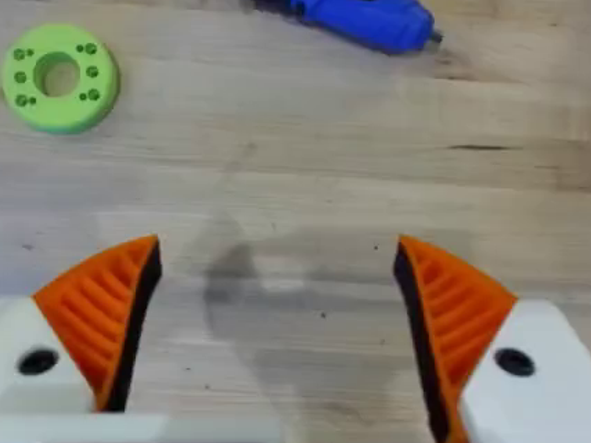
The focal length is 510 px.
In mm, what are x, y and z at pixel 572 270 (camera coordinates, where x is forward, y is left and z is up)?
(452, -237, -42)

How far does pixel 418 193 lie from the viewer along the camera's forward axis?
1.457 feet

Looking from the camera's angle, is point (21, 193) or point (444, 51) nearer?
point (21, 193)

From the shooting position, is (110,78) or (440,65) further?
(440,65)

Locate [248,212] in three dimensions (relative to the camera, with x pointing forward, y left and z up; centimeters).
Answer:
(42.9, 4.0, 0.8)

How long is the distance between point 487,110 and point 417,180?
0.089 m

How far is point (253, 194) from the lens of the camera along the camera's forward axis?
431 millimetres

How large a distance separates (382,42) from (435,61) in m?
0.060

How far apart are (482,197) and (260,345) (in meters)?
0.229

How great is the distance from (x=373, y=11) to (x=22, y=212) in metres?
0.332

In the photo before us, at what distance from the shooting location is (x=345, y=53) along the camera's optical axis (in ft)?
1.463

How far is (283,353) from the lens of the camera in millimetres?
425

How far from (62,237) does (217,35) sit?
0.218m

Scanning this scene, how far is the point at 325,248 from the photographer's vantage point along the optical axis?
43.4cm

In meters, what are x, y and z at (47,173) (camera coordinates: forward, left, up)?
(0.415, 0.209, 0.040)

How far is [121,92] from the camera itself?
1.395 feet

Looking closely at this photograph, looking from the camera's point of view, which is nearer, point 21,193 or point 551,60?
point 21,193

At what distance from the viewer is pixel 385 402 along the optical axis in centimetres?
43.1

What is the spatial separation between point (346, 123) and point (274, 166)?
7.3cm

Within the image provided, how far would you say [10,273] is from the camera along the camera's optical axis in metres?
0.407

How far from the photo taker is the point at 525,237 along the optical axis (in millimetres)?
450
